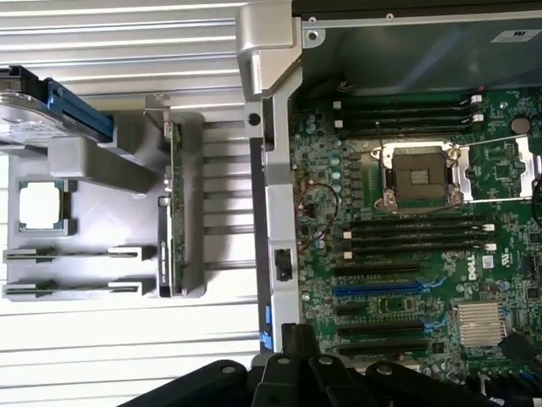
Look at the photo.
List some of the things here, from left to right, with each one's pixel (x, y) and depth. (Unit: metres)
- green computer motherboard: [420, 239]; 0.356 m
- silver heatsink: [481, 324]; 0.345 m

